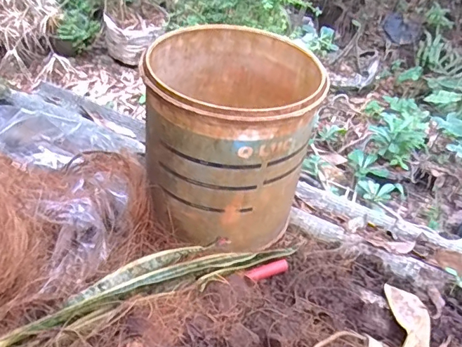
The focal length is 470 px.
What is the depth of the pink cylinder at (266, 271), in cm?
49.5
